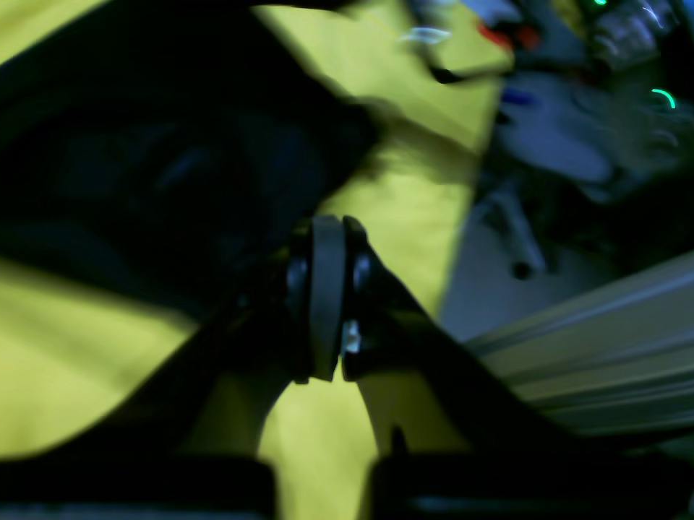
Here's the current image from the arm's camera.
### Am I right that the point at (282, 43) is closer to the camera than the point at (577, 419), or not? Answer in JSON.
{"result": false}

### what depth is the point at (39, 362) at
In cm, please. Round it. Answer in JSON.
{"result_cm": 17}

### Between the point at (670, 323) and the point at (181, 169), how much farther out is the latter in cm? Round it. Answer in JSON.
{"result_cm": 5}

